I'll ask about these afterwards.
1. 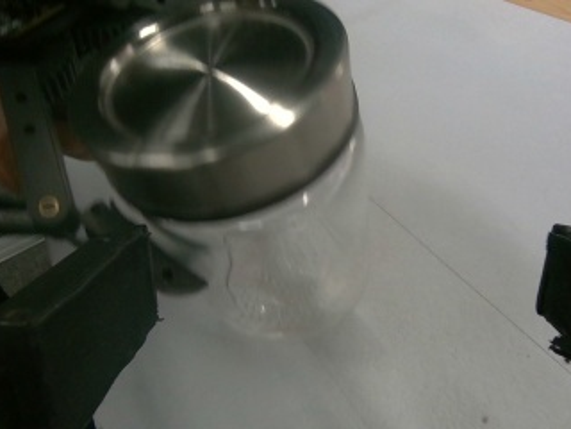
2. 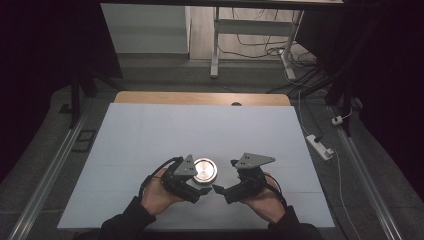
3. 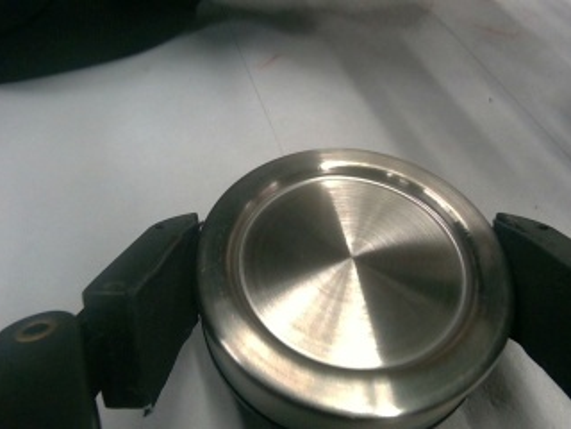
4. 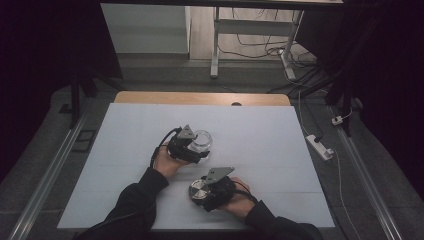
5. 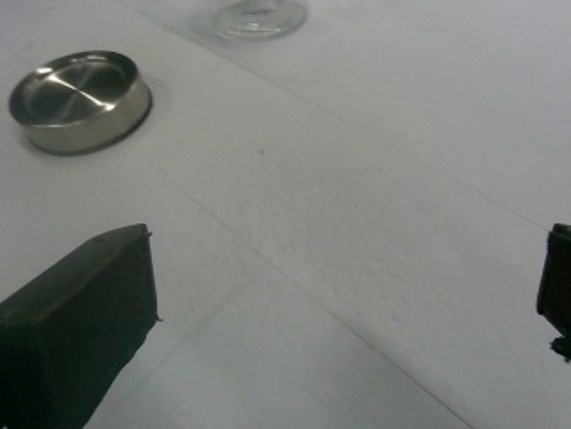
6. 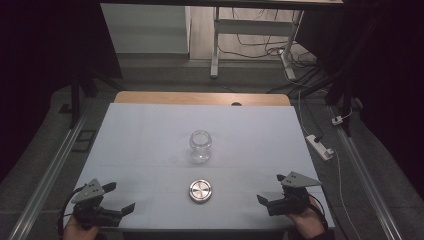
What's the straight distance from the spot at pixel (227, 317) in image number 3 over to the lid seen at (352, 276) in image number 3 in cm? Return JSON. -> {"answer_cm": 2.6}
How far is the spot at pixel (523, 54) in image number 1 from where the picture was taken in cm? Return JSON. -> {"answer_cm": 34.5}
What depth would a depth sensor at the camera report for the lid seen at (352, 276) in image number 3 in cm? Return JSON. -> {"answer_cm": 7.8}
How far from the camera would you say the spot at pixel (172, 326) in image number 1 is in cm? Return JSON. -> {"answer_cm": 22.5}
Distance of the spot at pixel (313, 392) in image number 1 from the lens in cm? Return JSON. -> {"answer_cm": 19.0}
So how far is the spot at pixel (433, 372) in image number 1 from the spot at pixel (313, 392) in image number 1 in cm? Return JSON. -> {"answer_cm": 6.0}
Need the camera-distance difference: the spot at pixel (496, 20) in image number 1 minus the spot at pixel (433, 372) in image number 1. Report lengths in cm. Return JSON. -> {"answer_cm": 20.3}
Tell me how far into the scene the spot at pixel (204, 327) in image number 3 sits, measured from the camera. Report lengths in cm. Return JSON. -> {"answer_cm": 7.5}
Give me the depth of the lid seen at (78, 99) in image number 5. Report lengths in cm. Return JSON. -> {"answer_cm": 22.2}
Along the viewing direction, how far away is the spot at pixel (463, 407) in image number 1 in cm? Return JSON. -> {"answer_cm": 17.5}
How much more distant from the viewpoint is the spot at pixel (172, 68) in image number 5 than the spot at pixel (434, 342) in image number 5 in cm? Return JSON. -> {"answer_cm": 11.8}
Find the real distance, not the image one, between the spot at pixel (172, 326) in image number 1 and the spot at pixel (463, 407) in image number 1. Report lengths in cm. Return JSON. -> {"answer_cm": 15.7}
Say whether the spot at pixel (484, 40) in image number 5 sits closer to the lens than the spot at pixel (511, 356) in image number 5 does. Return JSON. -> {"answer": false}
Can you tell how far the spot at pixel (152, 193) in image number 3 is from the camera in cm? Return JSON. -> {"answer_cm": 13.4}
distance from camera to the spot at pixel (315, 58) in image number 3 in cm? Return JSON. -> {"answer_cm": 16.5}
